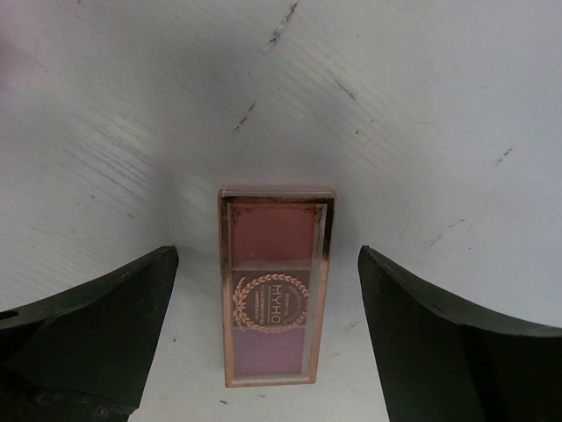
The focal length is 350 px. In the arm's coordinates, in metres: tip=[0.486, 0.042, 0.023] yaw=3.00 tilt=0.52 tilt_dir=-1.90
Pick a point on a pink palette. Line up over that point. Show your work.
Pink palette: pixel (276, 230)
Spot straight below the gripper: (266, 254)
Gap right in the picture ≈ 0.003 m
Gap up in the picture ≈ 0.013 m
Picture right, in the arm's axes = (cos(yaw), sin(yaw)) = (cos(3.00), sin(3.00)) = (-0.990, 0.141)
Picture up, in the arm's axes = (-sin(yaw), cos(yaw)) = (-0.141, -0.990)
Move = gap right · picture right + gap up · picture up = 0.003 · (-0.990, 0.141) + 0.013 · (-0.141, -0.990) = (-0.005, -0.012) m
Target = tip + move = (0.486, 0.042) + (-0.005, -0.012) = (0.481, 0.030) m
Distance to move = √((-0.005)² + (-0.012)²) = 0.013 m
Lined up before moving (within 0.02 m)? 0.013 < 0.02, so yes
